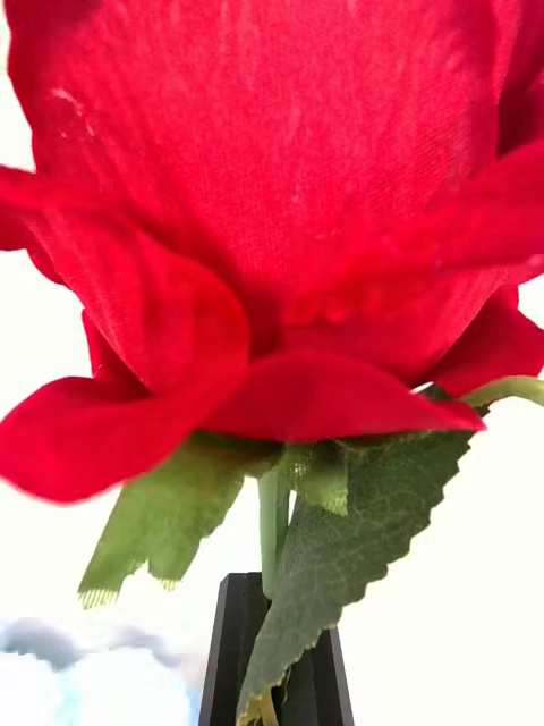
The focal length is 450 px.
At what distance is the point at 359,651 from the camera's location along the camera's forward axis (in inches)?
4.78

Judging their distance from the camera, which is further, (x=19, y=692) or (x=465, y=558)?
(x=19, y=692)

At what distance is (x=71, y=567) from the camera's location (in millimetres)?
132

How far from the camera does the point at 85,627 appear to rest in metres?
0.133

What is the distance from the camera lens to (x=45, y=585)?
134 millimetres

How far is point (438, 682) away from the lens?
0.119m

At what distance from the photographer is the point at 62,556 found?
0.432ft

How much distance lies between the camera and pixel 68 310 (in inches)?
4.88

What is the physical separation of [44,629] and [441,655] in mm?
116

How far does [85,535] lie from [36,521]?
1.6cm

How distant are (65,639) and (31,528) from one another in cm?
3.6

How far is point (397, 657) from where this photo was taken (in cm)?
12.0

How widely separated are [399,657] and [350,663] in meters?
0.013

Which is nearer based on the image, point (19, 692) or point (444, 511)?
point (444, 511)

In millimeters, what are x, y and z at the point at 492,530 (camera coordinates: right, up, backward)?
(58, -43, -113)

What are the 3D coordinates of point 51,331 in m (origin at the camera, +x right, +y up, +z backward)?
(-0.061, 0.009, -0.125)

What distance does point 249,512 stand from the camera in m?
0.121

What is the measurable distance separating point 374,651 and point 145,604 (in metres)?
0.066

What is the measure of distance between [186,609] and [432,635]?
68mm

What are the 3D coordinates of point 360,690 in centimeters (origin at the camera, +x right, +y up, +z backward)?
(2.6, -9.1, -12.3)
